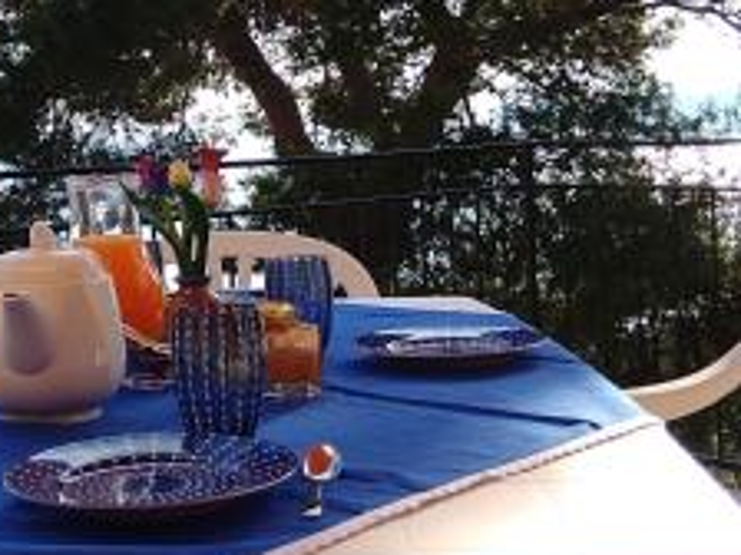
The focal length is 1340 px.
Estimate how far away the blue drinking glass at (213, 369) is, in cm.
125.4
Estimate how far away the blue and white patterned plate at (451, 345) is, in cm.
164.4
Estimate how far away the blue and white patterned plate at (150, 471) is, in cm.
108.4
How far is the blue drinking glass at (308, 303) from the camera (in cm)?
167.0
